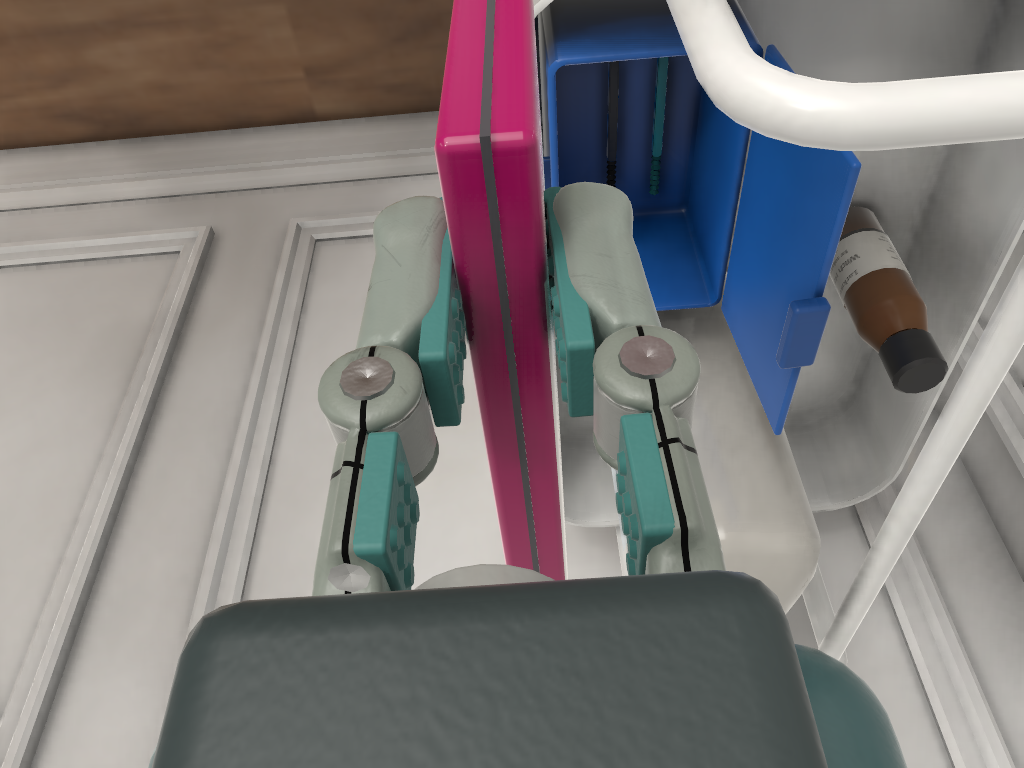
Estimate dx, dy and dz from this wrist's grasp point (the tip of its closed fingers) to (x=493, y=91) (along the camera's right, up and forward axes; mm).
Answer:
(-2, 22, -16)

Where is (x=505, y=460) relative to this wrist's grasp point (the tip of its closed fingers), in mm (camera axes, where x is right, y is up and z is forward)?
(0, -30, 21)

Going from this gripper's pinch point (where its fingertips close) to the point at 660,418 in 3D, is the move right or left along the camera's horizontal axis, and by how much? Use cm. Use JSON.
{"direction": "right", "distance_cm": 1.8}

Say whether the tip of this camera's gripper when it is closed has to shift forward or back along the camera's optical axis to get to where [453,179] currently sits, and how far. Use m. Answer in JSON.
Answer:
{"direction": "back", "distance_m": 0.020}

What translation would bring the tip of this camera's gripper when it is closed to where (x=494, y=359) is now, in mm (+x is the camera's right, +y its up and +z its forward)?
(-2, -12, 2)

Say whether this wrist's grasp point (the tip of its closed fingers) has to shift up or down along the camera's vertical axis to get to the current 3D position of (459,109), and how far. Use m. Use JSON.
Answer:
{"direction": "up", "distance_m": 0.019}

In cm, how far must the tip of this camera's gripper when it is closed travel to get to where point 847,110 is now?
11.7

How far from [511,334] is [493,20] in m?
0.05

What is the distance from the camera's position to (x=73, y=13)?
101.5 centimetres

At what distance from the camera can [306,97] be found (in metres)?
1.11

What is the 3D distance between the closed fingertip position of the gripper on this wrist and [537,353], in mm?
12

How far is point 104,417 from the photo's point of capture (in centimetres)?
80.6

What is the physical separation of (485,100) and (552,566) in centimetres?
9.9

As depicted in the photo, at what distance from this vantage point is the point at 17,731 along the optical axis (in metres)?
0.58

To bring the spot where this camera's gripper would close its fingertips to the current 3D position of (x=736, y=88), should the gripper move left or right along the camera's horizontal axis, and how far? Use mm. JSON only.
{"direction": "right", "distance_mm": 58}

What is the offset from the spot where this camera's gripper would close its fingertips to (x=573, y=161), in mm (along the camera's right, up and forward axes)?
(35, 107, 317)

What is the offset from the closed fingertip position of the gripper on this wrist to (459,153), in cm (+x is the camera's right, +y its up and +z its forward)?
(-0.6, 1.2, -2.3)

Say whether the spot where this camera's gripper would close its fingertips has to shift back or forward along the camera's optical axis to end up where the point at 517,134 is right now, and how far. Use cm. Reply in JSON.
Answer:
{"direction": "back", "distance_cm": 2.4}

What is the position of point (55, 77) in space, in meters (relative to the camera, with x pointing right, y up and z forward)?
(-0.622, 0.417, 1.077)
